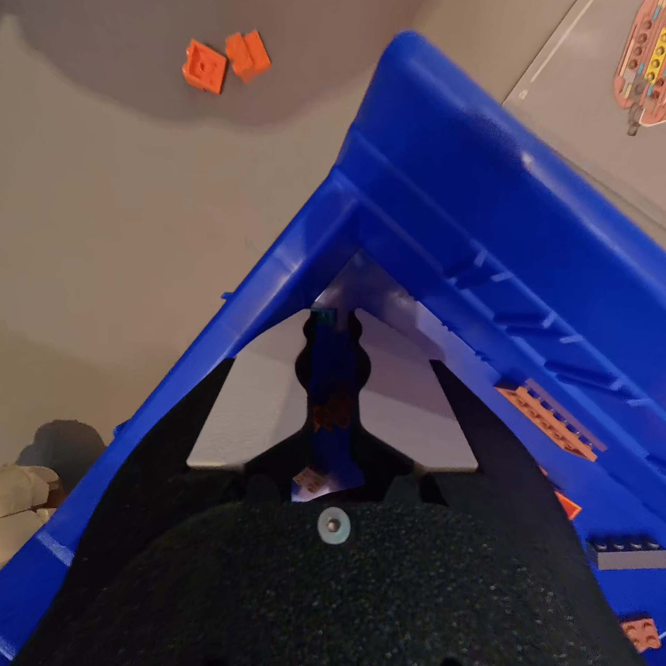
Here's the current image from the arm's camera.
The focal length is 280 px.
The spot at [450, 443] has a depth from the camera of 7 centimeters.
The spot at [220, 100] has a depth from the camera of 14 centimeters.
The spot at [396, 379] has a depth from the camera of 9 centimeters.
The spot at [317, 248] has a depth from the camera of 10 centimeters.
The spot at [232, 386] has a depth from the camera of 8 centimeters.
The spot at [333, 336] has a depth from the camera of 15 centimeters.
